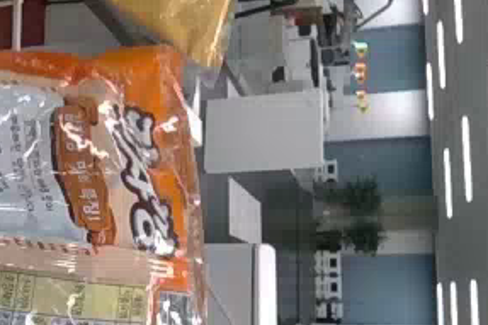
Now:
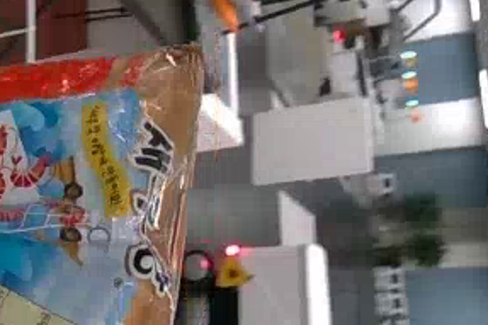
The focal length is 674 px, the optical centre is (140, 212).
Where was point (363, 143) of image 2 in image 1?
[315, 139]
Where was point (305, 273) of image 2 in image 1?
[256, 275]
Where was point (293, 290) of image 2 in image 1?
[242, 287]
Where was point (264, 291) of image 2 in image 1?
[213, 288]
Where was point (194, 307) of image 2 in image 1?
hidden
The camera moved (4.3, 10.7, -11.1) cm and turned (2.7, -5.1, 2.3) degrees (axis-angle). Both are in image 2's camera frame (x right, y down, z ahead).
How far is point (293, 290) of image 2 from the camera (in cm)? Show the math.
Same point in image 1: (242, 287)
Lens distortion: small
Corrected for the turn = (242, 287) rotated by (-2.7, 5.1, -2.3) degrees = (309, 316)
Parallax in y = 316 − 290 = 26 px
Pixels from centre = 316 − 212 = 104 px
Depth = (focal length × move down − pixels from centre × move ahead) / parallax = (674 × 10.7 − 104 × (-11.1)) / 26 = (7211.8 − (-1154.4)) / 26 = 8366.2 / 26 = 321.8 cm
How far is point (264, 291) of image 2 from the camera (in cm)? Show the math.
Same point in image 1: (213, 288)
Lens distortion: small
Corrected for the turn = (213, 288) rotated by (-2.7, 5.1, -2.3) degrees = (279, 317)
Parallax in y = 317 − 291 = 26 px
Pixels from centre = 317 − 212 = 105 px
Depth = (focal length × move down − pixels from centre × move ahead) / parallax = (674 × 10.7 − 105 × (-11.1)) / 26 = (7211.8 − (-1165.5)) / 26 = 8377.3 / 26 = 322.2 cm
